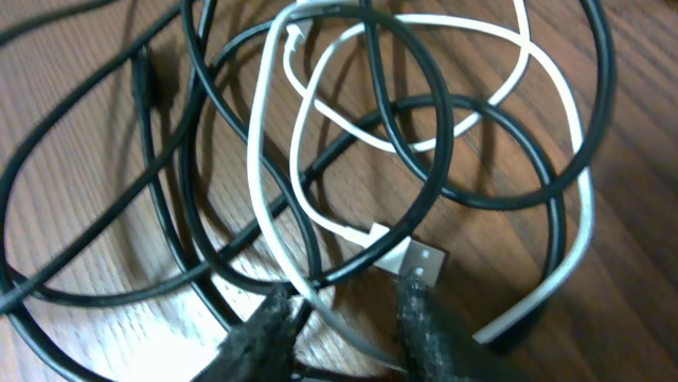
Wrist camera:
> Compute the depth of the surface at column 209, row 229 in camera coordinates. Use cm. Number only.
13.6
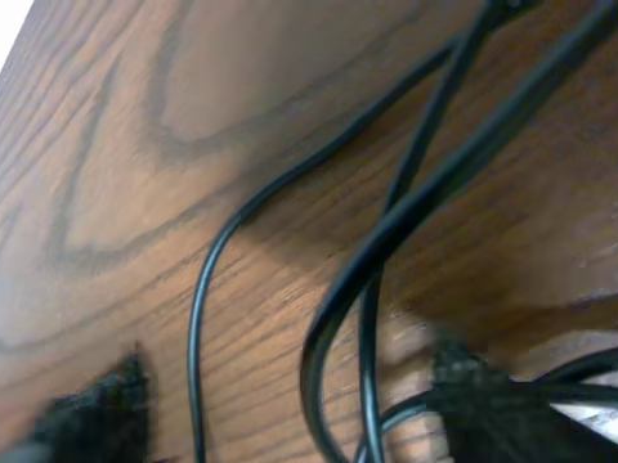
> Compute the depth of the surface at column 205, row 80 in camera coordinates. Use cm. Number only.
14.5
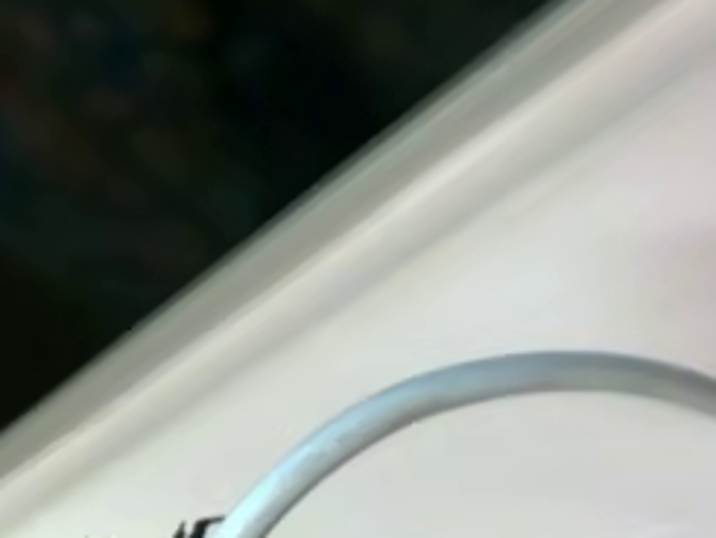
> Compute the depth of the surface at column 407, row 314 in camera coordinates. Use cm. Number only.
40.6
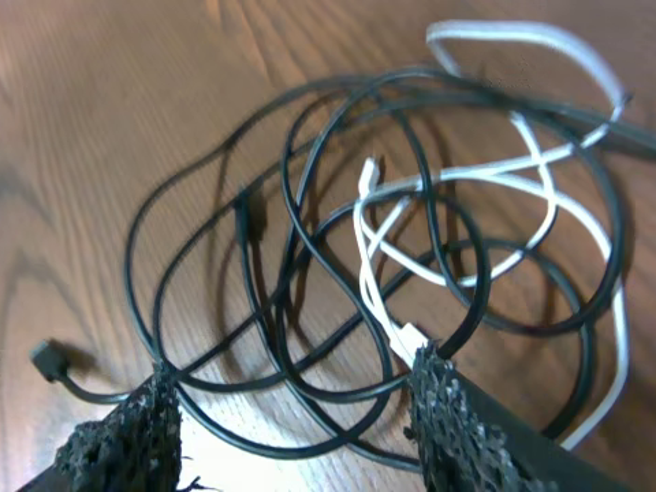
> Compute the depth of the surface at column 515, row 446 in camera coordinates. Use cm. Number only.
6.3
